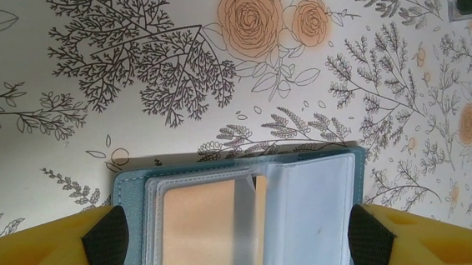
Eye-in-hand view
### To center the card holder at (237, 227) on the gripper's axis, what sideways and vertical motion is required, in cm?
Aligning the claw with the card holder at (237, 227) in gripper coordinates takes 0.1 cm to the right and 5.1 cm down.

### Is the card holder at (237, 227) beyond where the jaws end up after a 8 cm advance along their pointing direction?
No.

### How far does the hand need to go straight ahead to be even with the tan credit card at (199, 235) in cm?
Around 3.5 cm to go.

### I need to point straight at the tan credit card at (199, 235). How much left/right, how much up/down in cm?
Slide 1.6 cm to the left and 4.6 cm down.

